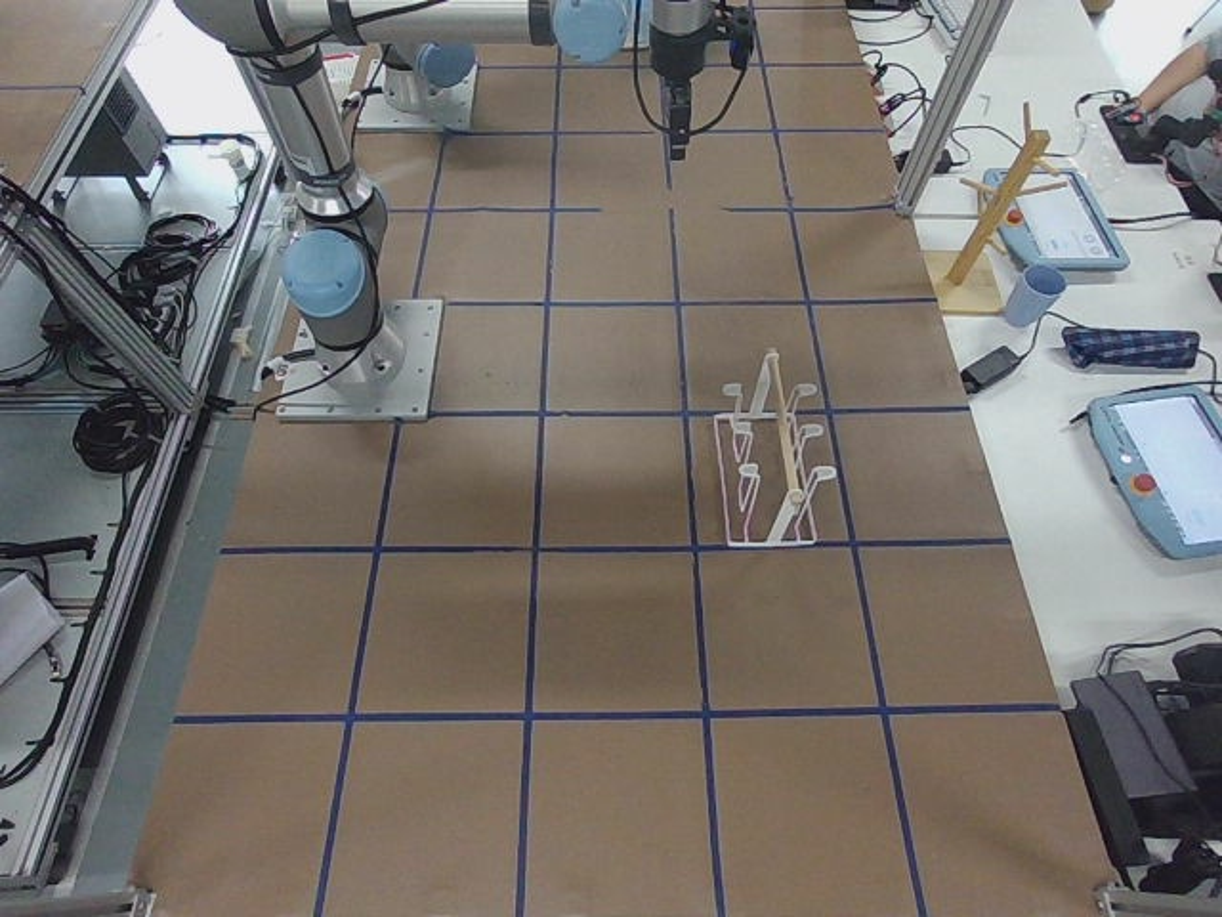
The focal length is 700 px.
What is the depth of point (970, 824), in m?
0.875
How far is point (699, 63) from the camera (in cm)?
89.0
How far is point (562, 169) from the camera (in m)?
1.484
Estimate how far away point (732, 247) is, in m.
1.369
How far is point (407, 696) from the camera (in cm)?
95.9
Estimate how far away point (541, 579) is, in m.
1.035
